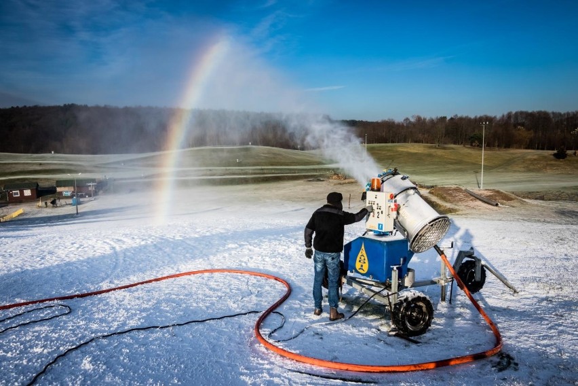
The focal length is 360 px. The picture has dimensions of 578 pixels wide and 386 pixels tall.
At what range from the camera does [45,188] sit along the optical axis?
4566cm

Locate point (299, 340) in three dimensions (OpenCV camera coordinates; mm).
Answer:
(169, 2366, 5746)

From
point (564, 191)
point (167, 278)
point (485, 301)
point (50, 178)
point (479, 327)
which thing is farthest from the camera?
point (50, 178)

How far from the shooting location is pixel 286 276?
9195mm

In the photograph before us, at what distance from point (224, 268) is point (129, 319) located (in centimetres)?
351

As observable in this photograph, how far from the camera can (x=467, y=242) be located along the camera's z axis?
1306 centimetres

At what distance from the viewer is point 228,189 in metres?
43.4

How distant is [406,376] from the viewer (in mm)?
4734

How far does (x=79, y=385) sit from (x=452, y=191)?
83.7 feet

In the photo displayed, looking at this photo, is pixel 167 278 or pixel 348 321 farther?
pixel 167 278

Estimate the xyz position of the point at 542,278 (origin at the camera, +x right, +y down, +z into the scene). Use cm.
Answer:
(630, 213, 887)

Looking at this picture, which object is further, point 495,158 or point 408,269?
point 495,158

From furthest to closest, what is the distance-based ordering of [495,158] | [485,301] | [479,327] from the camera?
[495,158]
[485,301]
[479,327]

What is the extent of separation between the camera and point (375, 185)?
6762 millimetres

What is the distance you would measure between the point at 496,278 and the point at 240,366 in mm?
7134

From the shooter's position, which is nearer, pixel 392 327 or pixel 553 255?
pixel 392 327

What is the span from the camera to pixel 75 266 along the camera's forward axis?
1012cm

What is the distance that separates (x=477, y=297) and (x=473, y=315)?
1.12m

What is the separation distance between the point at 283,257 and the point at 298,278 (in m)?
2.01

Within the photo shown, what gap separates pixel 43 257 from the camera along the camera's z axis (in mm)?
10977

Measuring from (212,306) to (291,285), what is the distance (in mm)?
2088

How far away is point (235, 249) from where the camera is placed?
12172 millimetres

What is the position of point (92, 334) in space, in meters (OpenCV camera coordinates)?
(-3.28, 2.37, 5.96)
